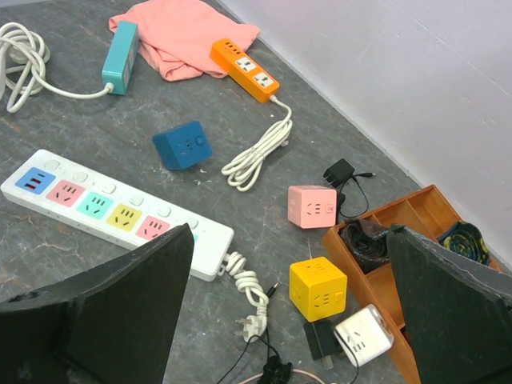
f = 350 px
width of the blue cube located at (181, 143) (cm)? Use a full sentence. The blue cube located at (181, 143) is roughly 7.6 cm across.
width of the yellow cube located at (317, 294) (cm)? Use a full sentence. The yellow cube located at (317, 294) is roughly 8.3 cm across.
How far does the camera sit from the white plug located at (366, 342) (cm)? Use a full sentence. The distance between the lens and the white plug located at (366, 342) is 44.1 cm.
